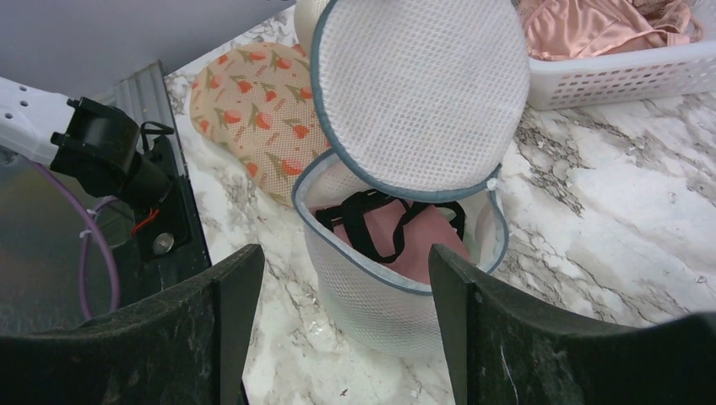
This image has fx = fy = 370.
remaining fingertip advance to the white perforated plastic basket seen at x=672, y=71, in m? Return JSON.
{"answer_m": 0.218}
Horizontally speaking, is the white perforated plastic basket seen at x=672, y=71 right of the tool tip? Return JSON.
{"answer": true}
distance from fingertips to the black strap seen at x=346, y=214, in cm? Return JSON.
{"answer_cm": 13.2}
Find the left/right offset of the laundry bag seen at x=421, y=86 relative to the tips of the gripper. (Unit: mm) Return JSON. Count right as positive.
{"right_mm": 46}
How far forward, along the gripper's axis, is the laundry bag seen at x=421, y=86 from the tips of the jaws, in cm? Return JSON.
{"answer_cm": 12.2}
